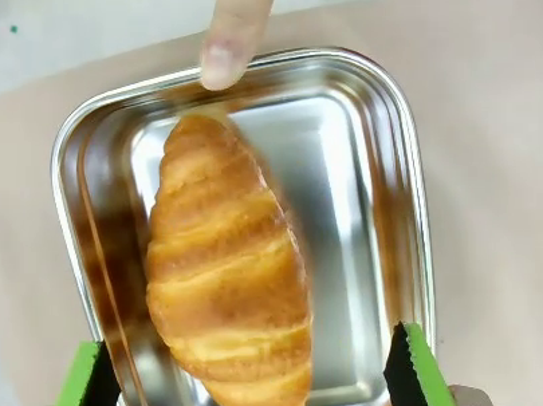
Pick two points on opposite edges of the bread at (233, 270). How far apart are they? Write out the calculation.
True span ≈ 6.1 cm
Edge pixels: (147, 274), (303, 268)
Span in pixels = √((303 − 147)² + (274 − 268)²) = 156 px
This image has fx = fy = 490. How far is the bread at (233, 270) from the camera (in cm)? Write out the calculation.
Depth = focal length × true span ÷ span in pixels = 490 × 6.1 ÷ 156 = 19.2 cm
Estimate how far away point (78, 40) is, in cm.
113.0
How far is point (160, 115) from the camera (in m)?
0.205
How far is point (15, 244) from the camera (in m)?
0.245
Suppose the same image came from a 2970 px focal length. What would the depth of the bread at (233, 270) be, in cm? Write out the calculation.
Depth = focal length × true span ÷ span in pixels = 2970 × 6.1 ÷ 156 = 116.1 cm
